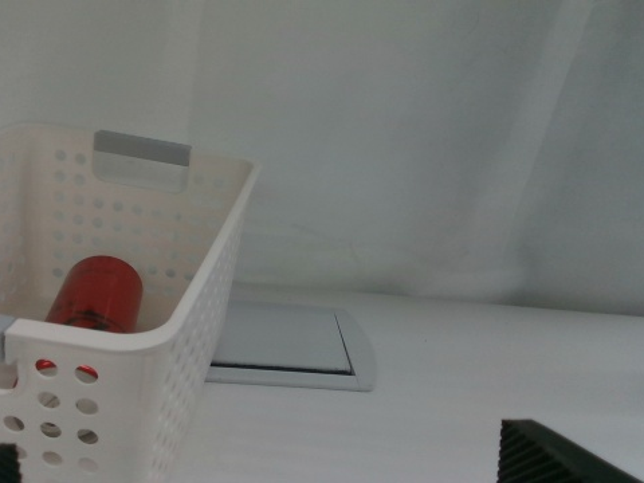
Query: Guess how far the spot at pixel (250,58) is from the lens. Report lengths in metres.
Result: 0.481 m.
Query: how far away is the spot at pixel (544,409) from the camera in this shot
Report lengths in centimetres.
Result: 44.3 cm.
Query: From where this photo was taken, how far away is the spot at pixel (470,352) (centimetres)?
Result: 49.6 cm.
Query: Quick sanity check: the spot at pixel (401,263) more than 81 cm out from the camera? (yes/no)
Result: No.
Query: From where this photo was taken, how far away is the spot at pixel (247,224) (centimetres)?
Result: 55.5 cm.
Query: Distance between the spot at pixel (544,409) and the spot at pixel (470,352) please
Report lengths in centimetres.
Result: 7.3 cm.
